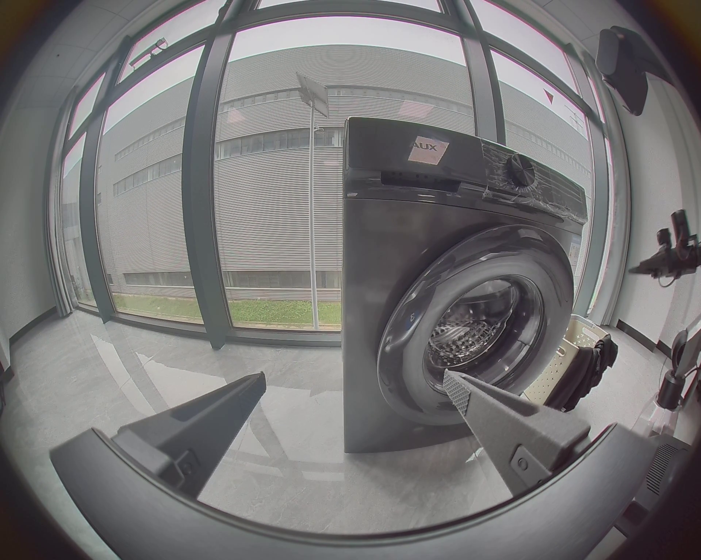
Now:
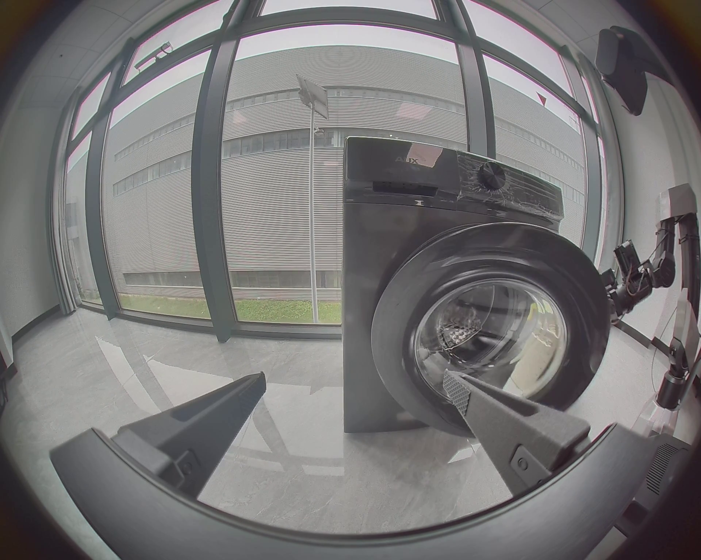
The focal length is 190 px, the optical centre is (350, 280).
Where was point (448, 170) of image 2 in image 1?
[469, 160]
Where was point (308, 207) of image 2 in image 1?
[308, 207]
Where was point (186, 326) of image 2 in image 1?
[180, 331]
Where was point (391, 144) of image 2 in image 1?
[401, 126]
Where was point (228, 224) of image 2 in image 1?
[227, 224]
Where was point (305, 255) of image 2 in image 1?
[305, 255]
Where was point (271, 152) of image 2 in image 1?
[267, 148]
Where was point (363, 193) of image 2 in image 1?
[368, 186]
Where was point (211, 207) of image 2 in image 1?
[203, 207]
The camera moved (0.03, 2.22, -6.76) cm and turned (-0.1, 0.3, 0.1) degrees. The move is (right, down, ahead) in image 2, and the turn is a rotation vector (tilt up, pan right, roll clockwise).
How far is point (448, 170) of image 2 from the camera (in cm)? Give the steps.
In image 1: (469, 160)
Lens distortion: too large to triangulate
Depth ~ 29.3 cm
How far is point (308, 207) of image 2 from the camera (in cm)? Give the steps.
In image 1: (308, 207)
Lens distortion: small
Corrected for the turn = (308, 207) rotated by (0.1, -0.3, -0.1) degrees = (307, 207)
Disparity in x = 307 - 308 = -1 px, too small to triangulate
Depth ~ 92.1 cm
